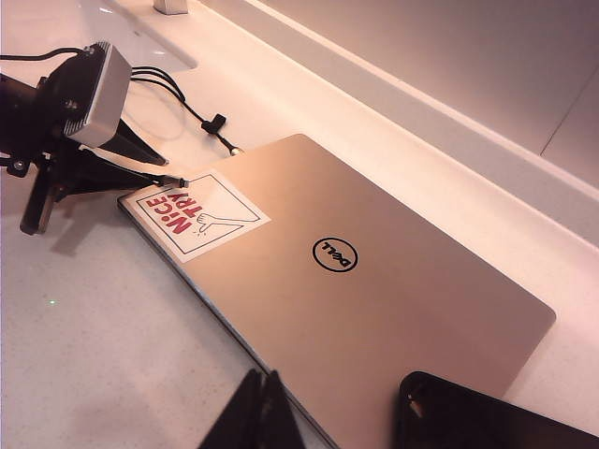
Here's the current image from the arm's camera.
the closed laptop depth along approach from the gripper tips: 21.0 centimeters
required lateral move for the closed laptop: right
